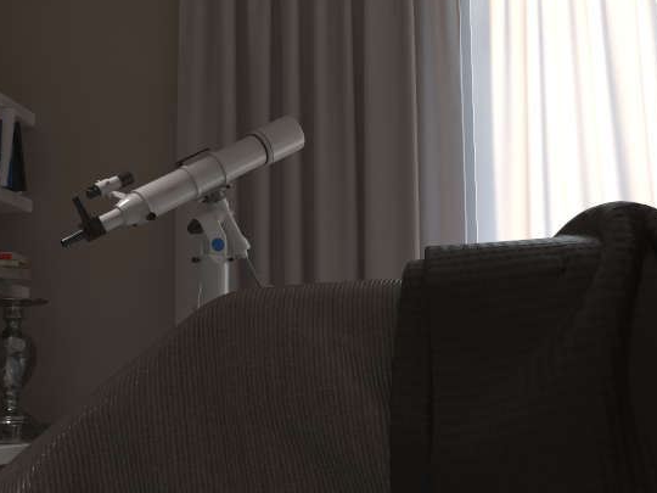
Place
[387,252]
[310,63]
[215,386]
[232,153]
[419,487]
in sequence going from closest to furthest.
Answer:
[419,487], [215,386], [232,153], [387,252], [310,63]

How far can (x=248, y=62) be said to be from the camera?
13.3 ft

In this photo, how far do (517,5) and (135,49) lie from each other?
146 cm

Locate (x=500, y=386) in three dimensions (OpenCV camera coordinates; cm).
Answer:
(10, 8, 63)

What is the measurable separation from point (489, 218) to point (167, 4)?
1491mm

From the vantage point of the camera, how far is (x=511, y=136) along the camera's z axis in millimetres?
3901

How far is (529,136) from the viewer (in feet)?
13.0

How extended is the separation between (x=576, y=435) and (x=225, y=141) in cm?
347

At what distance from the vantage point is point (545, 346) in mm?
630

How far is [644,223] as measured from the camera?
26.3 inches

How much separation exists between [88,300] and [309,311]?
3.53 m

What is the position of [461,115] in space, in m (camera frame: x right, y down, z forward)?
(0.49, -0.48, 3.92)

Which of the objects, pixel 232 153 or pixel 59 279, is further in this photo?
pixel 59 279

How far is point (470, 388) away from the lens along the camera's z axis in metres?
0.63

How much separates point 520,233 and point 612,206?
126 inches

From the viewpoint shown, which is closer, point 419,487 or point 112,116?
point 419,487

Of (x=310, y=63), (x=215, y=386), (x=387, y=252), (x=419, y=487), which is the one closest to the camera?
(x=419, y=487)

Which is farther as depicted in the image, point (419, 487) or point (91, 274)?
point (91, 274)

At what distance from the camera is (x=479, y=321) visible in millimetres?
655

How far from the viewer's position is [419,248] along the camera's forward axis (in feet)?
12.4

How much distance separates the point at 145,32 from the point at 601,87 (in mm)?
1752

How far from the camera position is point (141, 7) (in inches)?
168

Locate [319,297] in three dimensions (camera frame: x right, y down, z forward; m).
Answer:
(-0.01, 0.03, 0.72)
